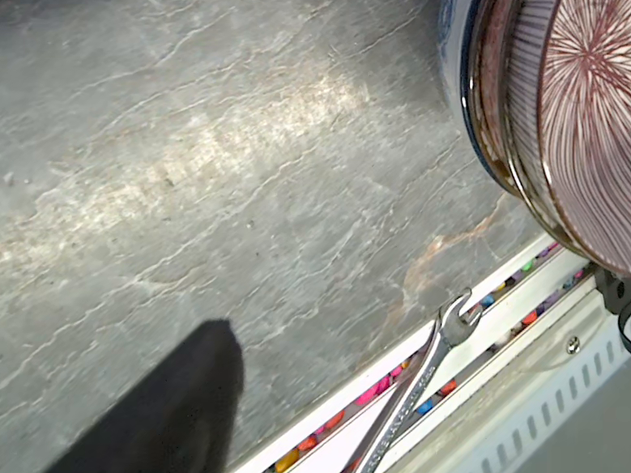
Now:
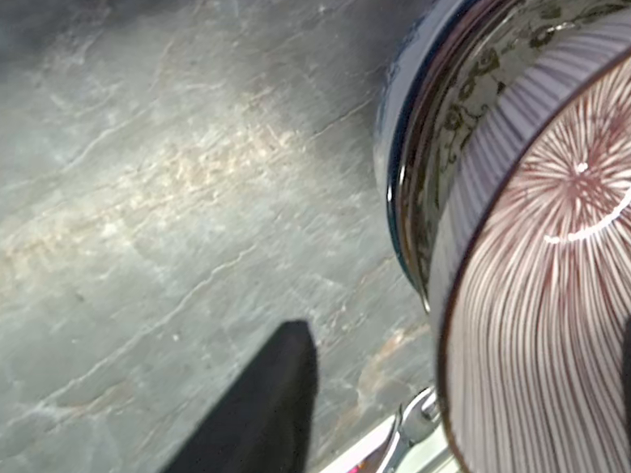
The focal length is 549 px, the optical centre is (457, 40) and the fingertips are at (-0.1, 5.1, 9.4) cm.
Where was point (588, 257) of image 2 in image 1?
[601, 117]
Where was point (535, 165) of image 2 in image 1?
[557, 41]
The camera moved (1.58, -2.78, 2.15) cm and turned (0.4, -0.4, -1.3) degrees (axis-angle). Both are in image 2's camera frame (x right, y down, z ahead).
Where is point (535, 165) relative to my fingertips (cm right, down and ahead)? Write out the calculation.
In image 1: (557, 41)
Lens distortion: small
With the camera's turn undone = (557, 41) rotated by (-0.4, 0.4, 1.3) degrees = (561, 47)
Disparity in y = 47 - 165 = -118 px
Pixels from centre = 47 - 40 = 7 px
Depth = (focal length * move down - pixels from centre * move ahead) / disparity = (549 * (-2.78) - 7 * 2.15) / (-118) = (-1526.22 - 15.05) / (-118) = -1541.27 / (-118) = 13.1 cm
Right of the camera: about 1.9 cm
Down from the camera: about 2.8 cm
Offset = (right, down, depth) - fingertips = (1.9, 2.8, 13.1) - (-0.1, 5.1, 9.4) = (2.0, -2.3, 3.7) cm
Would closing now pinch that exact spot? no
